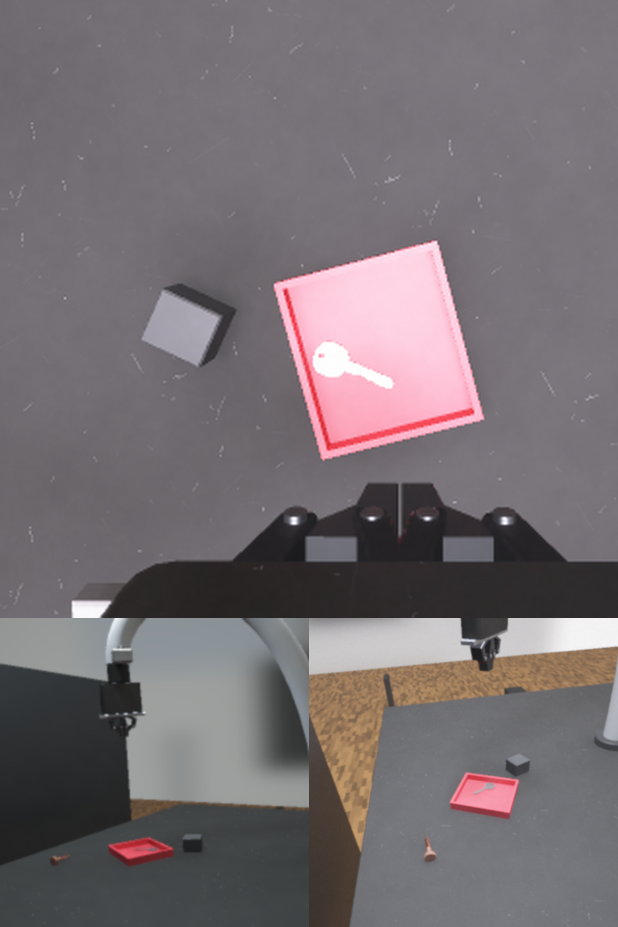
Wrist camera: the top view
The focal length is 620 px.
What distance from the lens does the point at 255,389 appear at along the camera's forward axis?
1.405 ft

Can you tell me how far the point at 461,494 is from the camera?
41.4 centimetres

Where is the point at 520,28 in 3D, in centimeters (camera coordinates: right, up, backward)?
(13.3, 17.8, -36.5)

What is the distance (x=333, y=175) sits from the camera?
39.9cm

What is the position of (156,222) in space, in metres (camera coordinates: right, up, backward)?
(-0.098, 0.058, -0.424)

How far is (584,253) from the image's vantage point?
0.377m

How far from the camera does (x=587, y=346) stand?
0.385 meters

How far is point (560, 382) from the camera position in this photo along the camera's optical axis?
39.2 cm

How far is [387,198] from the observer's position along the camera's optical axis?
1.296 feet

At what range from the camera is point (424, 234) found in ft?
1.292

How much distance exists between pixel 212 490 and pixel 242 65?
0.284 metres

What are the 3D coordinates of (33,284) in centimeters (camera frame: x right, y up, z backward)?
(-18.0, 1.8, -44.5)

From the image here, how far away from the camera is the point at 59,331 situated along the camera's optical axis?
0.446m
